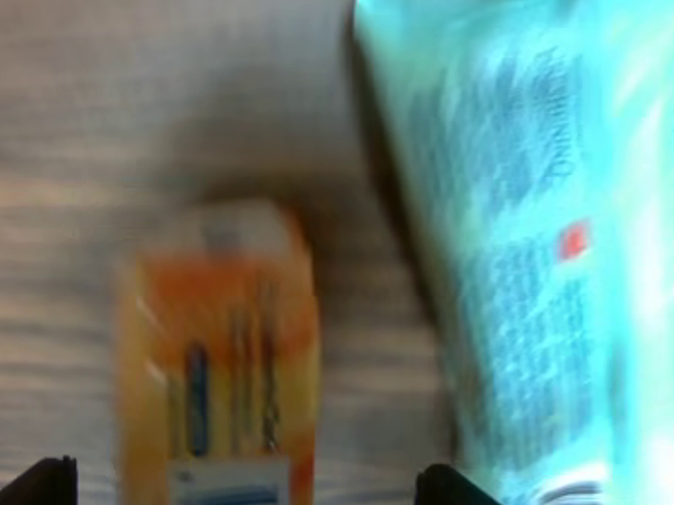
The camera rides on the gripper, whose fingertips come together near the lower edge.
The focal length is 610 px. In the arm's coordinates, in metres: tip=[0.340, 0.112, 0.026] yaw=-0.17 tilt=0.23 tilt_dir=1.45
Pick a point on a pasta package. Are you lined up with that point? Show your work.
Pasta package: pixel (220, 354)
Going straight down, the gripper lands at: (248, 493)
Error right in the picture ≈ -0.004 m
Error up in the picture ≈ 0.025 m
Picture right, in the arm's axes = (cos(yaw), sin(yaw)) = (cos(-0.17), sin(-0.17)) = (0.986, -0.169)
Picture up, in the arm's axes = (-sin(yaw), cos(yaw)) = (0.169, 0.986)
Move = error right * picture right + error up * picture up = -0.004 * (0.986, -0.169) + 0.025 * (0.169, 0.986) = (0.000, 0.025) m
New position = tip + move = (0.340, 0.112) + (0.000, 0.025) = (0.340, 0.137) m
Distance to move = sqrt(0.000^2 + 0.025^2) = 0.025 m
Lined up (within 0.02 m)? 0.025 >= 0.02, so no
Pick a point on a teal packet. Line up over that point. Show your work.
Teal packet: pixel (617, 118)
Going straight down, the gripper lands at: (248, 493)
Error right in the picture ≈ 0.055 m
Error up in the picture ≈ 0.058 m
Picture right, in the arm's axes = (cos(yaw), sin(yaw)) = (cos(-0.17), sin(-0.17)) = (0.986, -0.169)
Picture up, in the arm's axes = (-sin(yaw), cos(yaw)) = (0.169, 0.986)
Move = error right * picture right + error up * picture up = 0.055 * (0.986, -0.169) + 0.058 * (0.169, 0.986) = (0.064, 0.048) m
New position = tip + move = (0.340, 0.112) + (0.064, 0.048) = (0.404, 0.160) m
Distance to move = sqrt(0.064^2 + 0.048^2) = 0.080 m
Lined up already (within 0.02 m)? 0.080 >= 0.02, so no
